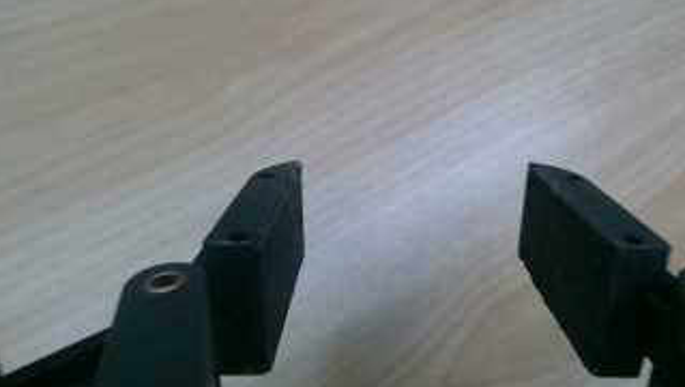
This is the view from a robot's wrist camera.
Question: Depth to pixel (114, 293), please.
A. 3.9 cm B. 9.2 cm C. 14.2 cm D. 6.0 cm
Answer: C. 14.2 cm

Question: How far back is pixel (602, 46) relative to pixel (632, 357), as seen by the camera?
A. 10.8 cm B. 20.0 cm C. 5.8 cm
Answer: A. 10.8 cm

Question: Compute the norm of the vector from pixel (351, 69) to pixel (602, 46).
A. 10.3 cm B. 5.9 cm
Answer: A. 10.3 cm

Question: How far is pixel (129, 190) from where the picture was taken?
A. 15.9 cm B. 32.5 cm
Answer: A. 15.9 cm

